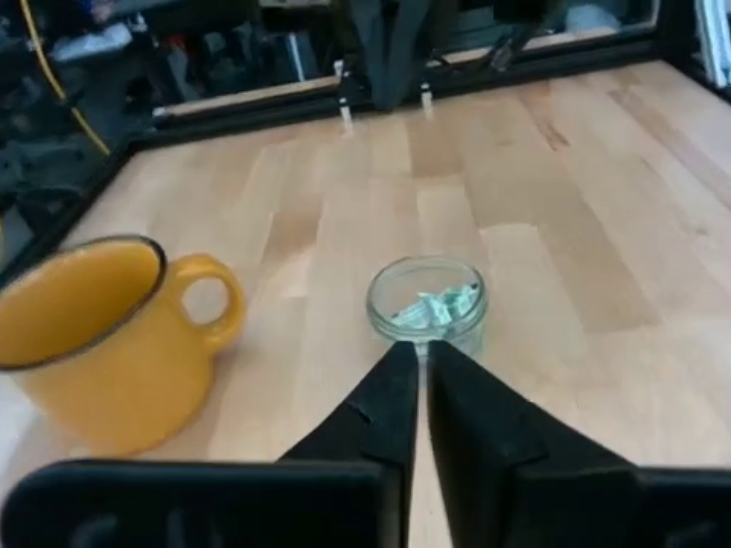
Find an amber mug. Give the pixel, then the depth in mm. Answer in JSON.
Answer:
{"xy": [102, 343], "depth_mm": 249}

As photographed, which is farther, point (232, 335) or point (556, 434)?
point (232, 335)

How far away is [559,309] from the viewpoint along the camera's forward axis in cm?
33.8

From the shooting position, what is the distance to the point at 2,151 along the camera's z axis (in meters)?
3.12

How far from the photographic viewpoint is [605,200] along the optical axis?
16.84 inches

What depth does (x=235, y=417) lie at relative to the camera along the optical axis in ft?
1.04

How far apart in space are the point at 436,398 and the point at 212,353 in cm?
30.1

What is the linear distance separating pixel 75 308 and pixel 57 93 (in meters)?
1.97

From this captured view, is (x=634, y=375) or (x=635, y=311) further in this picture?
(x=635, y=311)

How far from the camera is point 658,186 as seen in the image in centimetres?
42.8

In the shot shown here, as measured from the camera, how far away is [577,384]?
291 mm

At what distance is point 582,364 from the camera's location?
0.30 meters

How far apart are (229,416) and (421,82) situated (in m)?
0.51

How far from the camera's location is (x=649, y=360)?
11.63 inches

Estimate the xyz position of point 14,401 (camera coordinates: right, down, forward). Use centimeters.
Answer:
(-26.2, 9.5, 36.3)

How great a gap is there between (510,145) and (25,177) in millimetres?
3455

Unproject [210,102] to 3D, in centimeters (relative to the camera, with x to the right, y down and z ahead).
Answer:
(-25.2, -27.9, 80.3)

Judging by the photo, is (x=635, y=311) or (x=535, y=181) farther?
(x=535, y=181)
